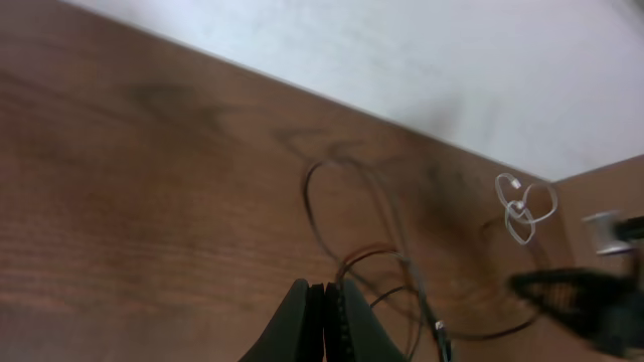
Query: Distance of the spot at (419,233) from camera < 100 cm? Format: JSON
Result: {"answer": true}
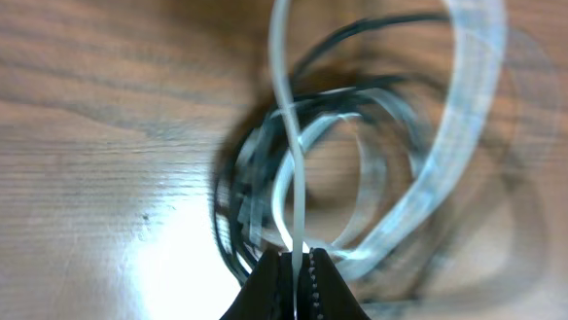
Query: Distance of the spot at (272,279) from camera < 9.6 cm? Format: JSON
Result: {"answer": true}
